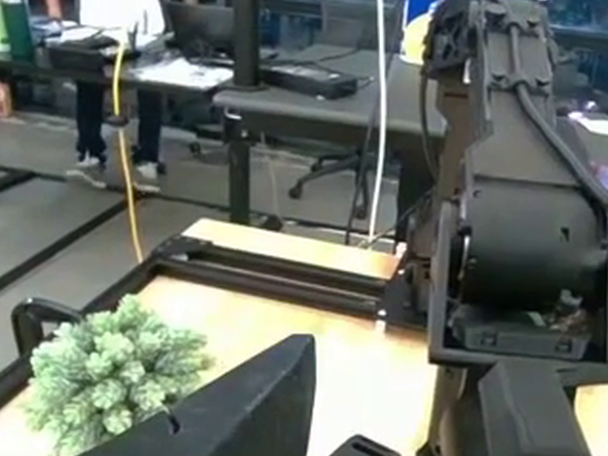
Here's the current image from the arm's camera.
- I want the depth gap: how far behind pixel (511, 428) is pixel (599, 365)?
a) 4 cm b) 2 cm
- a)
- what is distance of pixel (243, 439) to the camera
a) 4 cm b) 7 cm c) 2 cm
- b)
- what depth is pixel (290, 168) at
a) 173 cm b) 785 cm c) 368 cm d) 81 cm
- c)
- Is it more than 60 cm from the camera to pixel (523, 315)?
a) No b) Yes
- a)
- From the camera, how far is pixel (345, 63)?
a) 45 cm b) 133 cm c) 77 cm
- b)
